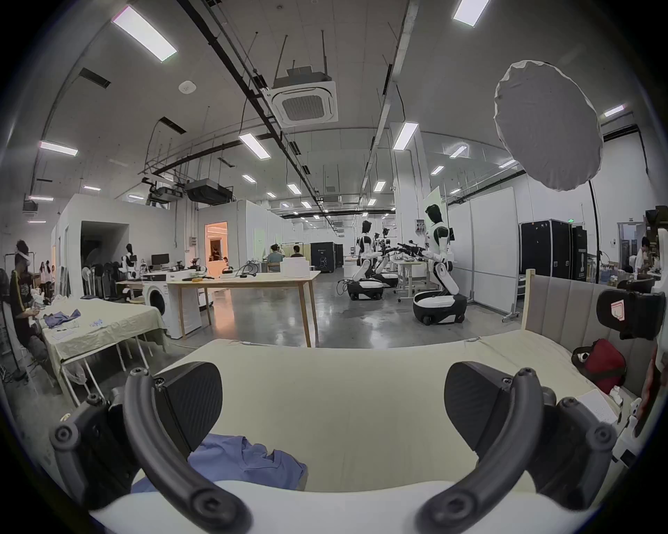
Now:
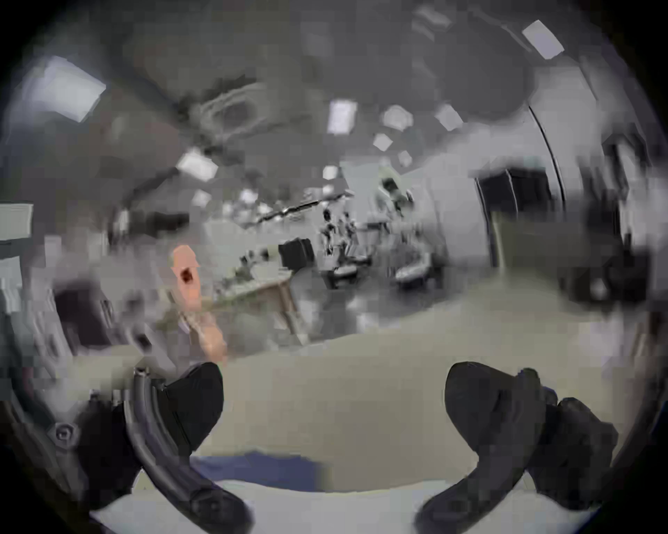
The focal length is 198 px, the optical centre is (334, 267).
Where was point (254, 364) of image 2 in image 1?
[264, 361]
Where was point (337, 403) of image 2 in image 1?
[339, 410]
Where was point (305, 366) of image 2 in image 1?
[313, 370]
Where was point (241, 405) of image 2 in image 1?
[245, 398]
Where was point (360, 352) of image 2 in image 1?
[369, 364]
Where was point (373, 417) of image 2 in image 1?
[371, 429]
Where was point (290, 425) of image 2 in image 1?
[289, 424]
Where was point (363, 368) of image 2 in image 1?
[370, 380]
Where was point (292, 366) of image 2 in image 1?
[300, 368]
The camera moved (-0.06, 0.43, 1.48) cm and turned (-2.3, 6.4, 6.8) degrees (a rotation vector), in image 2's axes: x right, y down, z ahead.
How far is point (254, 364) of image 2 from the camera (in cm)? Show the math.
In image 1: (264, 361)
Lens distortion: too large to triangulate
Depth ≈ 82.9 cm
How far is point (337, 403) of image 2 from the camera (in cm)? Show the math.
In image 1: (339, 410)
Lens distortion: too large to triangulate
Depth ≈ 55.4 cm
